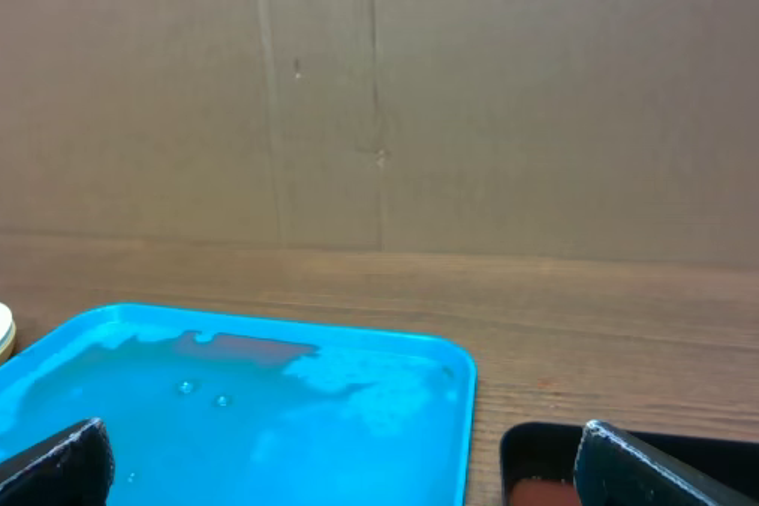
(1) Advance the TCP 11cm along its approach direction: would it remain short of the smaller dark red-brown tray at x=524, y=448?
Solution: Yep.
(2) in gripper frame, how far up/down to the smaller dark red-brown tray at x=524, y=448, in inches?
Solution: 6.0 down
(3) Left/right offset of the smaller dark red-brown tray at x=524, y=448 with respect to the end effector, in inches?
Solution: 4.4 to the right
